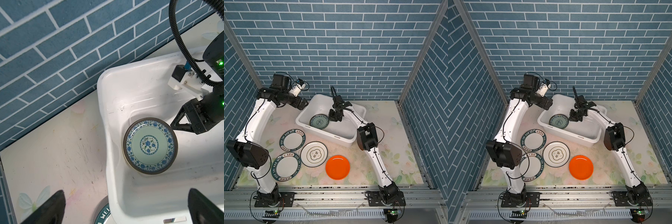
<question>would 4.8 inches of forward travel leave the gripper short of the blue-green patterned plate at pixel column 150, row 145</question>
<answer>yep</answer>
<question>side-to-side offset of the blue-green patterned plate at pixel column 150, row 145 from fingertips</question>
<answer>right by 3.0 inches</answer>
